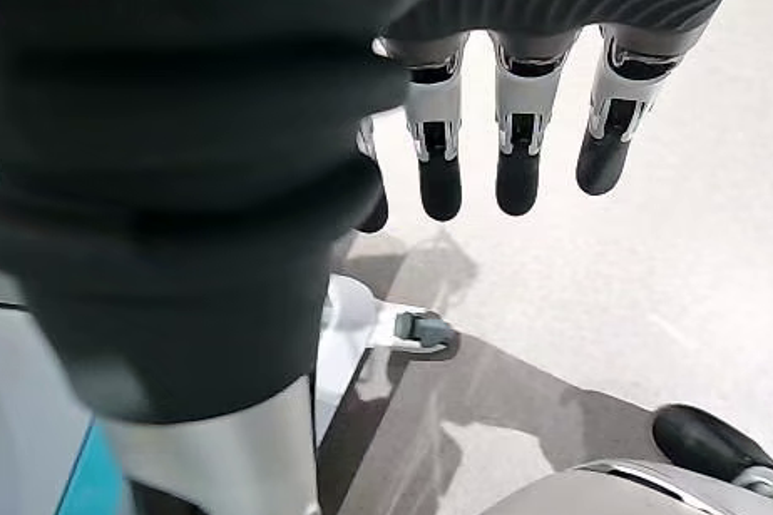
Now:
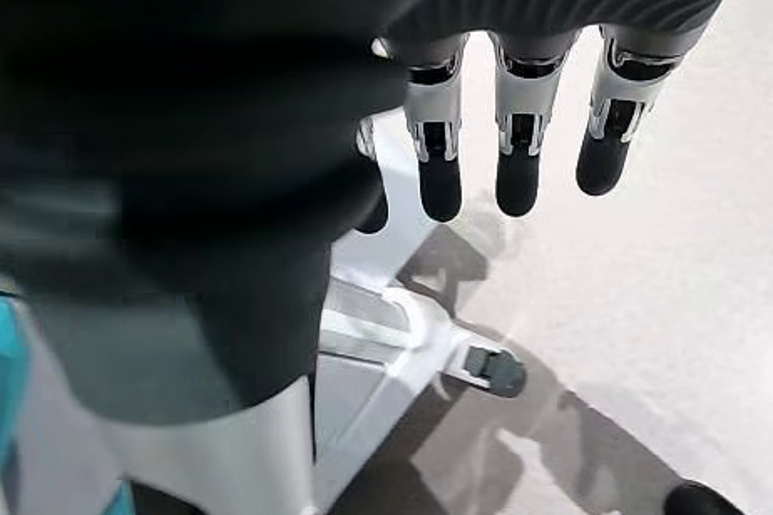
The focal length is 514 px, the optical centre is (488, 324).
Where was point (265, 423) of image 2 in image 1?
on the gripper
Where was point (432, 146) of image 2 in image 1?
on the gripper
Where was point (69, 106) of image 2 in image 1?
on the gripper
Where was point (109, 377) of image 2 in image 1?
on the gripper
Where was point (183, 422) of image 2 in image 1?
on the gripper
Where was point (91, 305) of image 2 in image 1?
on the gripper
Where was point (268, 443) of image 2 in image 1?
on the gripper
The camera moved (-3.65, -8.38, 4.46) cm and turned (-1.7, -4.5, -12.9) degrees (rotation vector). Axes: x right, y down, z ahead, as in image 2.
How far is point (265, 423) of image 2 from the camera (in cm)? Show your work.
Same point in image 1: it moves with the camera, so can't triangulate
Depth ≈ 6.9 cm
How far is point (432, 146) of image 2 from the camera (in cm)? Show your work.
Same point in image 1: it moves with the camera, so can't triangulate
Depth ≈ 13.8 cm
